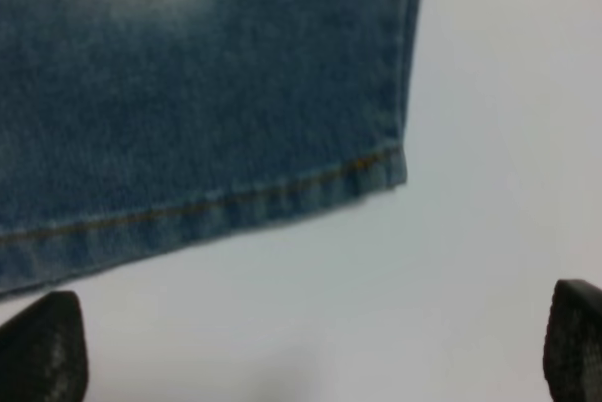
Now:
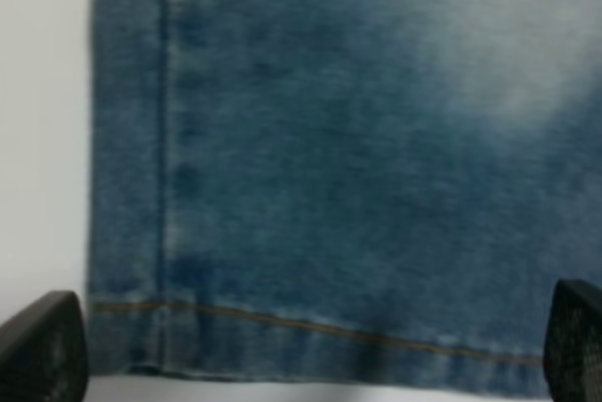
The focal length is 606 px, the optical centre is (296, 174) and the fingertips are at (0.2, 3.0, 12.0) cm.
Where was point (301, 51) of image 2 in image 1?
out of view
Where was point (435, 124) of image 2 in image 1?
[108, 33]
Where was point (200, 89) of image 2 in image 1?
out of view
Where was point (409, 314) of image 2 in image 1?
[166, 186]
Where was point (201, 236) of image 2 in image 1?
out of view
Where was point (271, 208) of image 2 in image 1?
out of view
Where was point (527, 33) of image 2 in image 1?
out of view
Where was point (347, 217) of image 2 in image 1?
[70, 133]
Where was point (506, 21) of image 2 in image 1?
out of view
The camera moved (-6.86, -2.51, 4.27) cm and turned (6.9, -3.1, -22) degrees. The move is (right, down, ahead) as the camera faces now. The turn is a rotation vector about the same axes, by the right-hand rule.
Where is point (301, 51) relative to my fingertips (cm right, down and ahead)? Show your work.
Same point in image 1: out of view, so can't triangulate
Depth by eye ~ 14.1 cm
Right of the camera = (x - centre x) * depth / focal length = (301 - 296) * 14.1 / 606 = 0.1 cm
Down from the camera = (y - centre y) * depth / focal length = (51 - 174) * 14.1 / 606 = -2.9 cm
Offset = (right, down, depth) - fingertips = (0.1, -2.9, 14.1) - (0.2, 3.0, 12.0) = (-0.1, -5.9, 2.1) cm
Between the fingers? no
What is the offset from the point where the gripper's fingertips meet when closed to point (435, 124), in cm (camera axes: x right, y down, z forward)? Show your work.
Same point in image 1: (108, 33)
Lens distortion: small
Without the rotation = (108, 33) rotated by (-6.9, 3.1, 22) degrees = (197, 57)
Parallax in x = 197 - 435 = -238 px
Pixels from centre = 197 - 296 = -99 px
Depth = (focal length * move right - pixels from centre * move ahead) / parallax = (606 * (-6.86) - (-99) * 4.27) / (-238) = (-4157.16 - (-422.73)) / (-238) = -3734.43 / (-238) = 15.7 cm
Right of the camera = (x - centre x) * depth / focal length = (435 - 296) * 15.7 / 606 = 3.6 cm
Down from the camera = (y - centre y) * depth / focal length = (124 - 174) * 15.7 / 606 = -1.3 cm
Offset = (right, down, depth) - fingertips = (3.6, -1.3, 15.7) - (0.2, 3.0, 12.0) = (3.4, -4.3, 3.7) cm
Between the fingers? no
